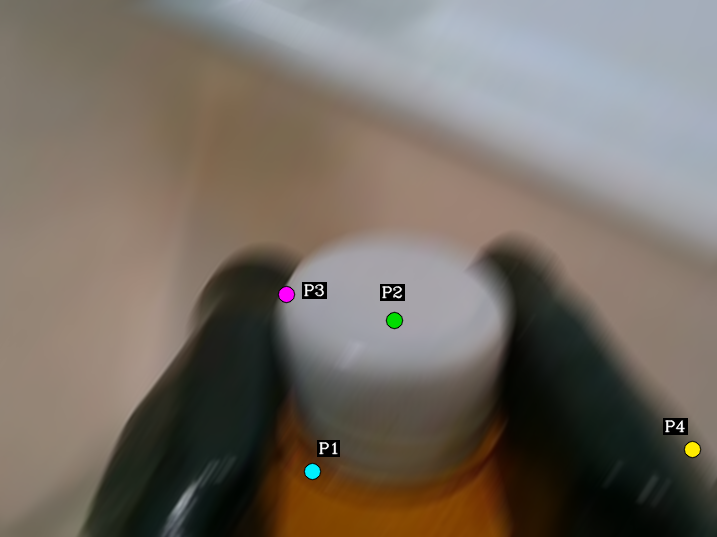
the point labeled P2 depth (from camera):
0.07 m.
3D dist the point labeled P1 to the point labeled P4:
0.04 m.
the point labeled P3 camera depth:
0.07 m.
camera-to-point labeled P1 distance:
0.07 m.
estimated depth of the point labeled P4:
0.06 m.
